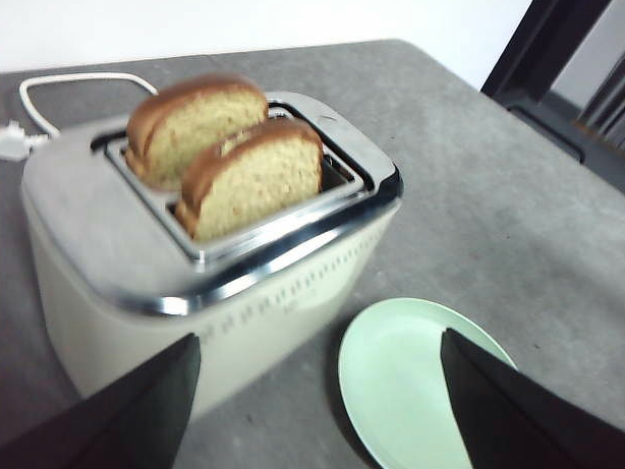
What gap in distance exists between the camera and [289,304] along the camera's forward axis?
0.32 metres

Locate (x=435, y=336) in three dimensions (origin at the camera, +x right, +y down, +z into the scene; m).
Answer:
(0.134, 0.111, 0.504)

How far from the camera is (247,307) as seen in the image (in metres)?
0.28

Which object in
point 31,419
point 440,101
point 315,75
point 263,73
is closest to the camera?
point 31,419

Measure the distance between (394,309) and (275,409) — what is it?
0.552 feet

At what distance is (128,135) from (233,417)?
0.788 ft

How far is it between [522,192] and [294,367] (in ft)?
1.79

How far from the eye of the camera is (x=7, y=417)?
34.1 cm

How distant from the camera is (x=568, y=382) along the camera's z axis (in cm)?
51.9

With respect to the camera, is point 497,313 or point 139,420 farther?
point 497,313

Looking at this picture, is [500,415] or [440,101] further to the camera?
[440,101]

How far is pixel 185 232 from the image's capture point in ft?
0.89

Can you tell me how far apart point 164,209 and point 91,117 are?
38.7 centimetres

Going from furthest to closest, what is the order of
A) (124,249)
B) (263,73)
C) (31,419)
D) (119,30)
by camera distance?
1. (263,73)
2. (119,30)
3. (31,419)
4. (124,249)

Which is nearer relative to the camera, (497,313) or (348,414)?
(348,414)

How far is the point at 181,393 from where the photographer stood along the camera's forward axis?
0.11 meters

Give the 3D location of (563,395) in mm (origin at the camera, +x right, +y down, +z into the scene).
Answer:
(275, 176, 504)

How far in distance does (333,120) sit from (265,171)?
0.435 ft

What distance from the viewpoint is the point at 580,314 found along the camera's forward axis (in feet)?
1.99

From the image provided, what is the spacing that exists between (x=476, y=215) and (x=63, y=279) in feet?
1.93

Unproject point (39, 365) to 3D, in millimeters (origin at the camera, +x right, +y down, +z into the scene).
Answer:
(-215, 104, 372)

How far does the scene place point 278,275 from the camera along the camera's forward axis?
10.87 inches

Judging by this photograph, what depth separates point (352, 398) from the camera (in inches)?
16.46
